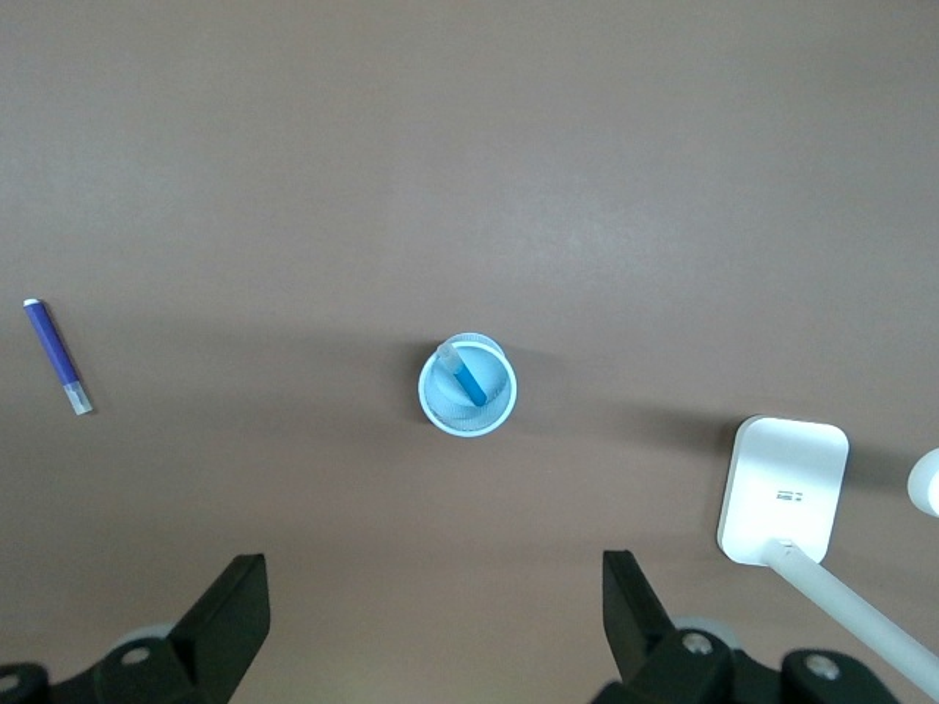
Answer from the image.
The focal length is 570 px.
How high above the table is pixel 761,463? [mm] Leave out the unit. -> 16
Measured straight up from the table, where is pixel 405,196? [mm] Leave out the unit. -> 0
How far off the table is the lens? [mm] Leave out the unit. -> 602
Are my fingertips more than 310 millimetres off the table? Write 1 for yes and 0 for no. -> 1
